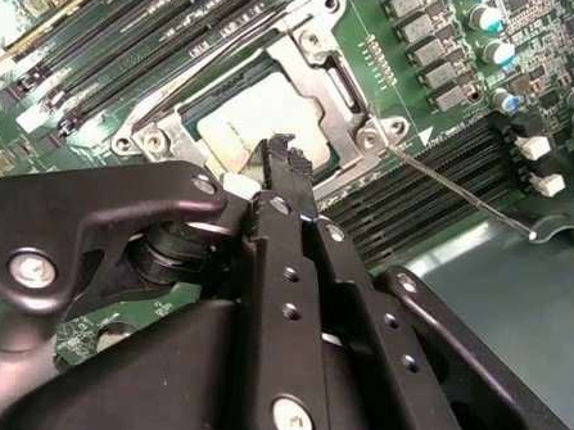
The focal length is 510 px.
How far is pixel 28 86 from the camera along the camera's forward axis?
16.5cm

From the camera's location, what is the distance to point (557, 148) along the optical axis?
0.224 m

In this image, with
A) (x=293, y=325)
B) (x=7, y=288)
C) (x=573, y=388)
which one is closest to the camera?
(x=7, y=288)

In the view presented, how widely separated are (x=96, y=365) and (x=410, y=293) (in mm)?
75

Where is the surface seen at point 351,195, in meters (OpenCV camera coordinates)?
(0.027, -0.008, 0.220)

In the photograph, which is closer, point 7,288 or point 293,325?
point 7,288

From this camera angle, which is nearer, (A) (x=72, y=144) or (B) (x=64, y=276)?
(B) (x=64, y=276)

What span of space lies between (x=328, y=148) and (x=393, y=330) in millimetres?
115

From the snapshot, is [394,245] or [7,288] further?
[394,245]

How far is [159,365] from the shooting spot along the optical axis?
7.2 cm

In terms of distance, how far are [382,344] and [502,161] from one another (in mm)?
154

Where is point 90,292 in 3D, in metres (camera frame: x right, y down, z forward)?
(-0.038, 0.015, 0.095)

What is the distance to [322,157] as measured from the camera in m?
0.202

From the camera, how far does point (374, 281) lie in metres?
0.126

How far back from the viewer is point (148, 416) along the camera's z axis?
64 mm

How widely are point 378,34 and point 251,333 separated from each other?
14.4 cm

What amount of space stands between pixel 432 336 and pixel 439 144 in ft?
0.389

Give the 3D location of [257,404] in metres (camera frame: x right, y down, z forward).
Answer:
(-0.004, 0.024, 0.065)

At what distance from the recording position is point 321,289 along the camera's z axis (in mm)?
115

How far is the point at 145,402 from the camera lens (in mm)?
65

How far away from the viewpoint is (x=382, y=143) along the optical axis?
204 mm

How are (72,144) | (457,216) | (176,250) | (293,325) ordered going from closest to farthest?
1. (293,325)
2. (176,250)
3. (72,144)
4. (457,216)

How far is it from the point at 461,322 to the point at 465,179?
116 mm
